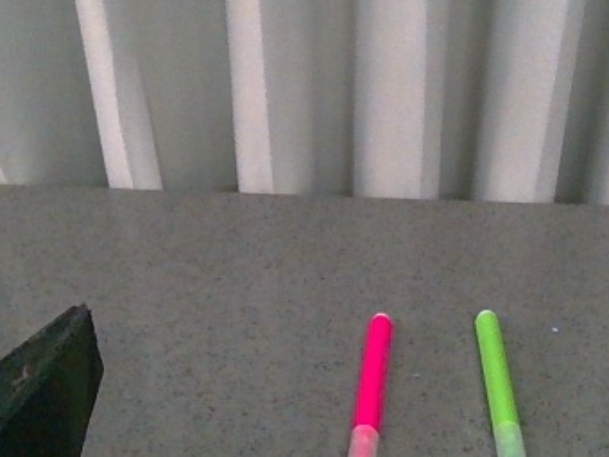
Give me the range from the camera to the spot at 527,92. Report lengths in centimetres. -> 58.1 centimetres
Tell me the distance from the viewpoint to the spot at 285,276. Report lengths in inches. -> 21.8 inches
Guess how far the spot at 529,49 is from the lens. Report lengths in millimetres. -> 559 millimetres
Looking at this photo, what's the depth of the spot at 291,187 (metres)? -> 0.668 metres
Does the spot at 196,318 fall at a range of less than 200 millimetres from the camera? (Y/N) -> N
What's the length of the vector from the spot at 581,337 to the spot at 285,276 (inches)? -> 8.5 inches
